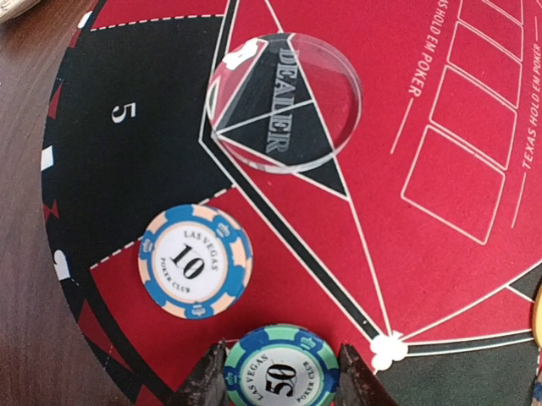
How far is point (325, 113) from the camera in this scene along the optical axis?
0.10 m

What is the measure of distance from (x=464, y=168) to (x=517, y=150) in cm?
3.8

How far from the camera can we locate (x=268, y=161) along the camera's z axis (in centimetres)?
10.4

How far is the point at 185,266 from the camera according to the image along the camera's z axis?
0.303 feet

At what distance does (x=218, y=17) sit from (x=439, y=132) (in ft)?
0.38

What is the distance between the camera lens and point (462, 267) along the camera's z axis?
9.9cm

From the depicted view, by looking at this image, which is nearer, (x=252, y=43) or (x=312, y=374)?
(x=312, y=374)

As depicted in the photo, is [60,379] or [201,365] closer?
[201,365]

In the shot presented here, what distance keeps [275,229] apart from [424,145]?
0.07 m

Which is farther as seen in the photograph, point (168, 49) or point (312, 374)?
point (168, 49)

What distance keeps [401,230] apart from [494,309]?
61mm

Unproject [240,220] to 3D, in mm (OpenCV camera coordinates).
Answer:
(-15, 3, 107)

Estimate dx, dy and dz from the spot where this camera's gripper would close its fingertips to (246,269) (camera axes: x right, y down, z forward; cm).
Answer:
(-1.2, -3.4, 0.0)

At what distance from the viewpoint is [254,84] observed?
10.6cm

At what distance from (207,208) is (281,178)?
0.03 meters

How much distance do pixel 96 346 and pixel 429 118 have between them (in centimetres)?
18.3

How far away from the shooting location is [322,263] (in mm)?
103

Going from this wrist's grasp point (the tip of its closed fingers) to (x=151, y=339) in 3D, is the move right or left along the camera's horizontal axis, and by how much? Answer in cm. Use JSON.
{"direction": "left", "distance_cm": 5.5}

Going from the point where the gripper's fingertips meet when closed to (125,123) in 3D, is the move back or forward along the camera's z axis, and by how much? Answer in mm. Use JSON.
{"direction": "forward", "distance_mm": 21}

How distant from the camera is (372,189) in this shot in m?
0.10

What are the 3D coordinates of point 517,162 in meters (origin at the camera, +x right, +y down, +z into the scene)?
(0.113, -0.023, 0.101)

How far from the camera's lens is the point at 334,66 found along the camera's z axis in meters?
0.11

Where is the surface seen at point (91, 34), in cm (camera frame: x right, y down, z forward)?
(-11.3, -10.7, 12.3)

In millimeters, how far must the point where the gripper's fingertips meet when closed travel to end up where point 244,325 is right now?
20

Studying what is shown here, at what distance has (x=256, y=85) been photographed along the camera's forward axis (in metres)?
0.11
